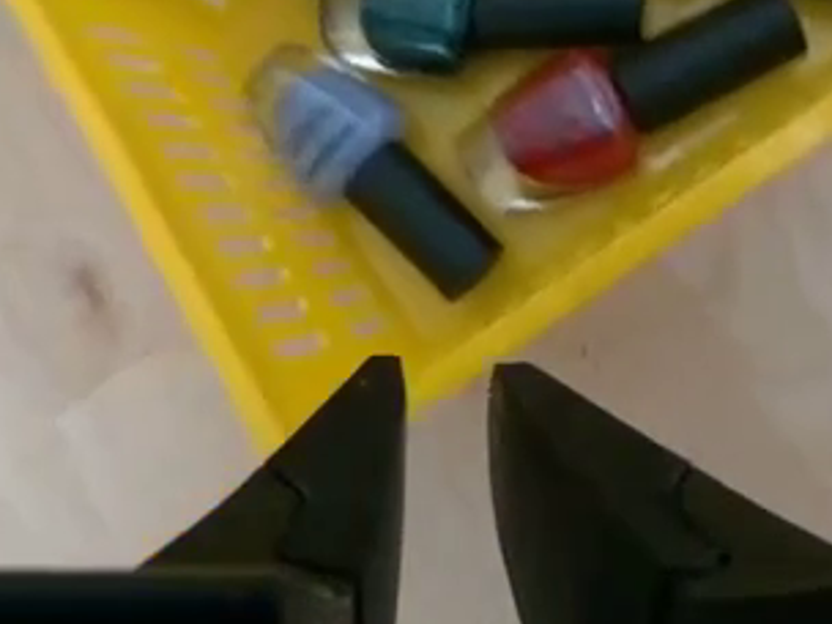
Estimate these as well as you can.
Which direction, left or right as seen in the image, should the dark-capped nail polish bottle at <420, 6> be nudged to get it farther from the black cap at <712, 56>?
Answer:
left
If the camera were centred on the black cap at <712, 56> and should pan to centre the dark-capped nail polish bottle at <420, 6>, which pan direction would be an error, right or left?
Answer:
right
